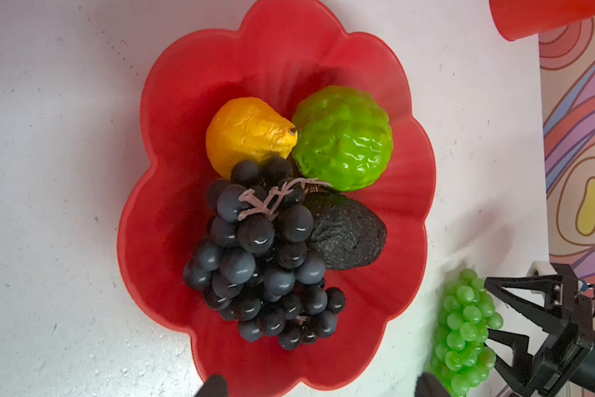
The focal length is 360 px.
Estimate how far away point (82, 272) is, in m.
0.208
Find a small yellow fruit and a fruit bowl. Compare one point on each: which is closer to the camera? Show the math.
Small yellow fruit: pixel (248, 131), depth ≈ 21.4 cm
Fruit bowl: pixel (291, 52), depth ≈ 26.1 cm
Comparison: 21.4 < 26.1
Closer: small yellow fruit
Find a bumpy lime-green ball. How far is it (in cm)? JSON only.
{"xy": [345, 138], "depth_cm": 24.4}
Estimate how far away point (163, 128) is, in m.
0.194
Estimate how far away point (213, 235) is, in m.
0.193
